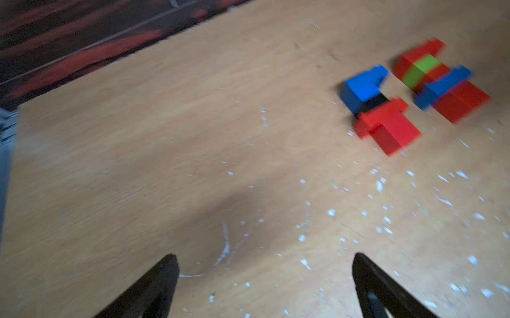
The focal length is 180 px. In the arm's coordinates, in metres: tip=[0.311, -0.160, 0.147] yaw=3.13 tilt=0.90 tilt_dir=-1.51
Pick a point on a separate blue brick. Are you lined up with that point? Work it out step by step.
Separate blue brick: at (438, 88)
Going straight down, the gripper lands at: (270, 253)
Offset right in the picture ≈ 0.237 m
Offset up in the picture ≈ 0.193 m
Picture right, in the arm's axes = (cos(yaw), sin(yaw)) = (cos(3.13), sin(3.13)) = (-1.000, 0.012)
Picture up, in the arm's axes = (-sin(yaw), cos(yaw)) = (-0.012, -1.000)
Move = offset right × picture right + offset up × picture up = 0.237 × (-1.000, 0.012) + 0.193 × (-0.012, -1.000) = (-0.239, -0.190) m
Target = tip + move = (0.311, -0.160) + (-0.239, -0.190) = (0.072, -0.350) m
Length of the move = √((-0.239)² + (-0.190)²) = 0.305 m
Lined up (within 0.02 m)? 0.305 ≥ 0.02, so no
